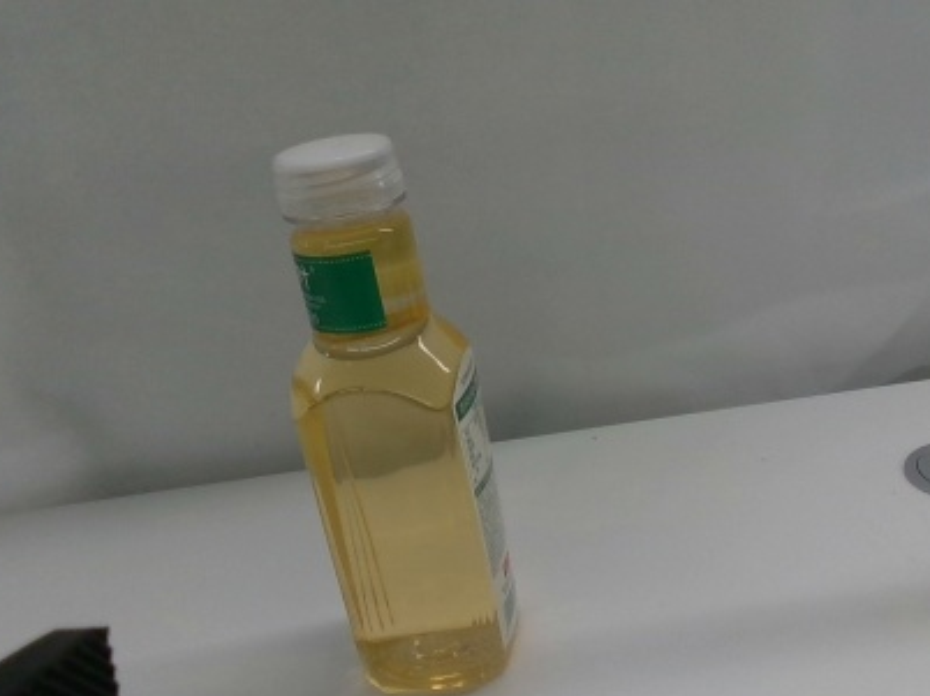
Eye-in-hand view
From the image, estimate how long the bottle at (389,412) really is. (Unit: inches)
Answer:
Probably 8.0 inches.
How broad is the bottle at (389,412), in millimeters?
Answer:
Something like 61 millimeters.
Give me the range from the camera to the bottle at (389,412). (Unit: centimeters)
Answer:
Maybe 33.4 centimeters.
